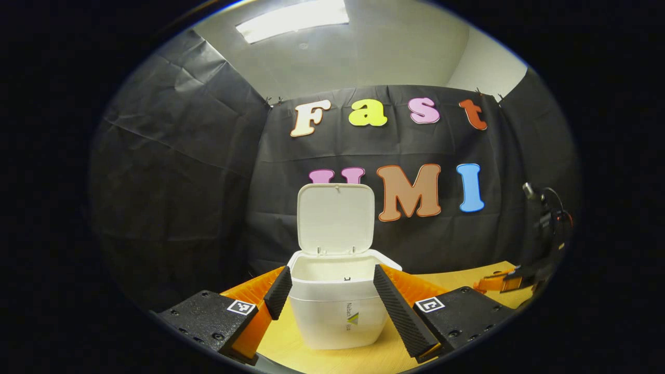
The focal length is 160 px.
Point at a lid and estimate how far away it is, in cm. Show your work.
Pixel: (335, 204)
Opposite edges: (296, 218), (373, 218)
Apparent size = 373 - 296 = 77 px
Real size: about 18.9 cm
Distance = focal length * real size / apparent size = 160 * 18.9 / 77 = 39.3 cm
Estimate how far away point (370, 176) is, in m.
0.787
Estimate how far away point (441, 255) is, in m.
0.654
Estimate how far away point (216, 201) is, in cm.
63.8
